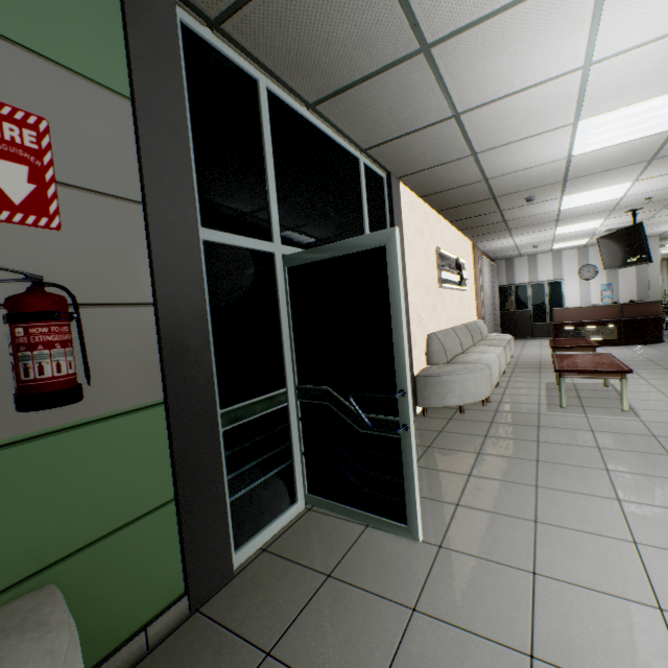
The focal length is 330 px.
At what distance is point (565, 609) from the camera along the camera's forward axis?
158cm

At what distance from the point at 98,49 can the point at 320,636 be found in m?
2.88

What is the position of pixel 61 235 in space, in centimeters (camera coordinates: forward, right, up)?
(137, -112, 40)

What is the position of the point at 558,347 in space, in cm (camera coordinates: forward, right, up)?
(668, 450, -26)

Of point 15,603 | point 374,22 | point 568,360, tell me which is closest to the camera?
point 15,603

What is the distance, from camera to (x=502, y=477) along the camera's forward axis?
2.83m

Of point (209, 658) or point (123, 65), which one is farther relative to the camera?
point (123, 65)

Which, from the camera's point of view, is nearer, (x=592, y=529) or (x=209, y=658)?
(x=209, y=658)

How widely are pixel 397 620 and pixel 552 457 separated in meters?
2.31

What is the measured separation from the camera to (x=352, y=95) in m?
2.77

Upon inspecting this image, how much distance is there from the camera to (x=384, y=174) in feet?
14.3

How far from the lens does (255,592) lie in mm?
1837

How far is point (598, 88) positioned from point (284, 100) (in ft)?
9.09

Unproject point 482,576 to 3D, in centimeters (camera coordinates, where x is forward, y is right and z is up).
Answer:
(181, 81, -132)

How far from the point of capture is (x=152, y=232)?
5.47 ft

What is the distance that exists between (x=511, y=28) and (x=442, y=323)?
4.54 meters

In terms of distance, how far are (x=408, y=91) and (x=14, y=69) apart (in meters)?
2.59

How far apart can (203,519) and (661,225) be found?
522 inches

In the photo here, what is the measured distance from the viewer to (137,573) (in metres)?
1.55

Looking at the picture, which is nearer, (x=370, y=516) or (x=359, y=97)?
(x=370, y=516)

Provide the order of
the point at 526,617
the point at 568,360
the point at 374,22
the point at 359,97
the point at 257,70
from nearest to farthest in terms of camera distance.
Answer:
1. the point at 526,617
2. the point at 374,22
3. the point at 257,70
4. the point at 359,97
5. the point at 568,360

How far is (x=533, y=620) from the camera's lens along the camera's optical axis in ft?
5.04

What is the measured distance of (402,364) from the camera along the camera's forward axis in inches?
81.3
